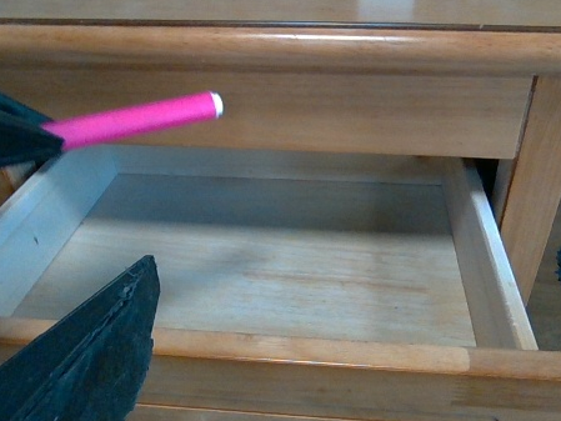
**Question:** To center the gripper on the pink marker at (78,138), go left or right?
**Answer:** left

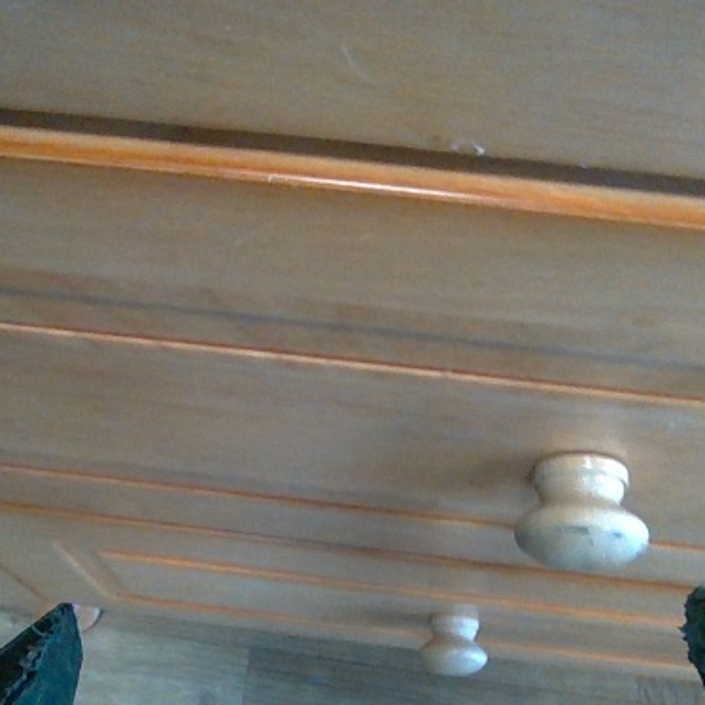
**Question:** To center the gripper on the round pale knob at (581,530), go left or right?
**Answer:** right

